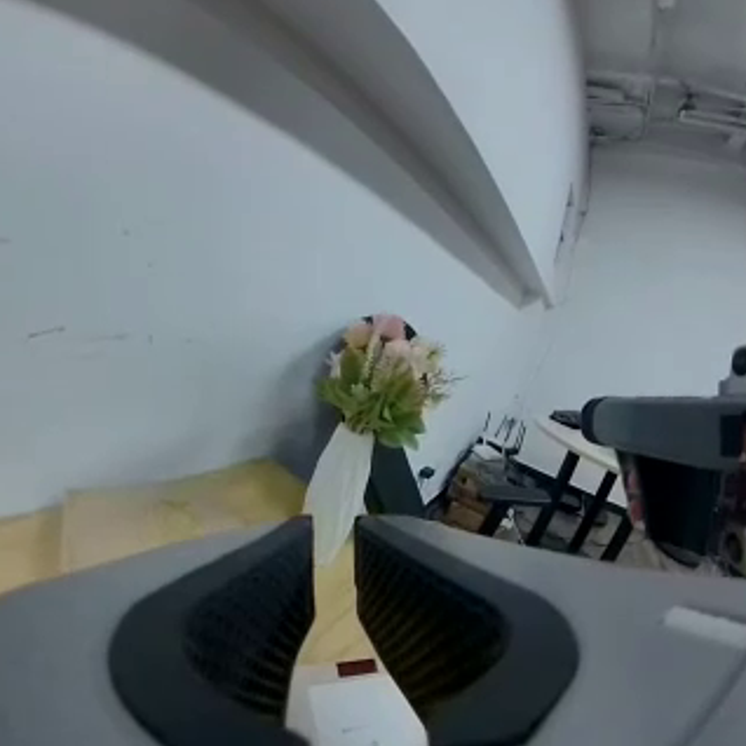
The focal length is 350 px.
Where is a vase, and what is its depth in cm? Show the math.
Location: (338, 484)
Edge pixels: (308, 488), (362, 502)
Size in the image = √((362 − 308)² + (502 − 488)²) = 56 px
True size ≈ 7.3 cm
Distance = focal length × true size ÷ size in the image = 350 × 7.3 ÷ 56 = 45.6 cm
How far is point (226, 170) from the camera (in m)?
0.471
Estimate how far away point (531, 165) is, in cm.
112.0
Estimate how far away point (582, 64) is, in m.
1.787
